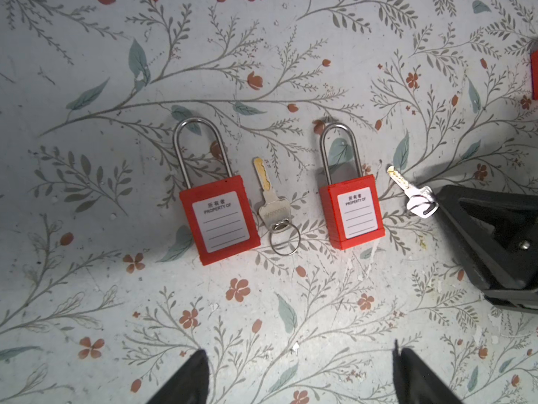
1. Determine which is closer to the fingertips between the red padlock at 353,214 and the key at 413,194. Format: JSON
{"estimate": "red padlock"}
